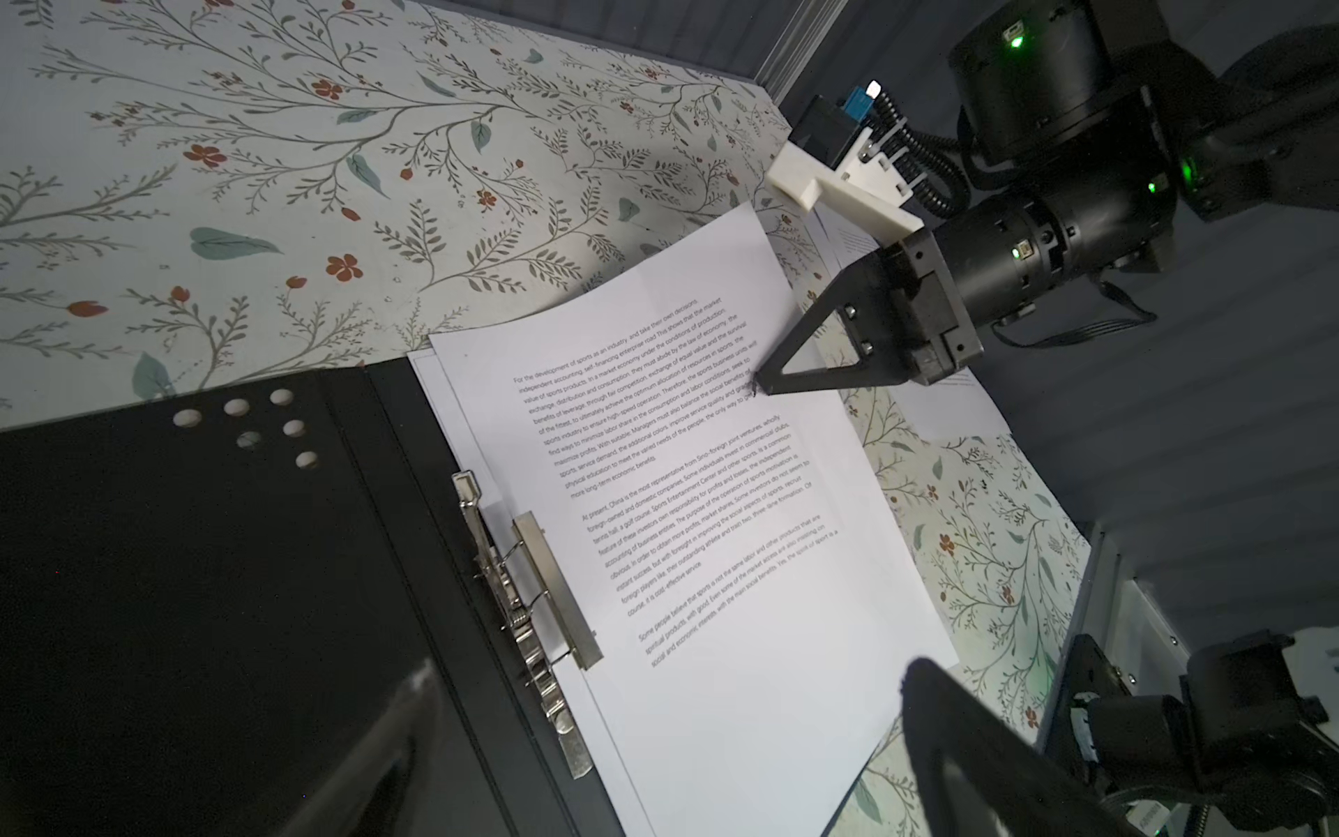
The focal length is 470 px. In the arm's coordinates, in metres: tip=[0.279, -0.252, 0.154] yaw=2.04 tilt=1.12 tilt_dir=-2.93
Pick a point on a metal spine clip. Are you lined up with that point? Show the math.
Metal spine clip: pixel (532, 545)
Spot straight below the gripper: (512, 727)
Gap right in the picture ≈ -0.008 m (measured in the arm's xy plane; from this camera angle, the point appears right of the landing spot)
Gap up in the picture ≈ 0.062 m
Picture right, in the arm's axes = (cos(yaw), sin(yaw)) = (cos(2.04), sin(2.04)) = (-0.452, 0.892)
Picture up, in the arm's axes = (-sin(yaw), cos(yaw)) = (-0.892, -0.452)
Move = gap right × picture right + gap up × picture up = -0.008 × (-0.452, 0.892) + 0.062 × (-0.892, -0.452) = (-0.052, -0.035) m
New position = tip + move = (0.279, -0.252) + (-0.052, -0.035) = (0.227, -0.287) m
Distance to move = √((-0.052)² + (-0.035)²) = 0.063 m
Lined up (within 0.02 m)? 0.063 ≥ 0.02, so no
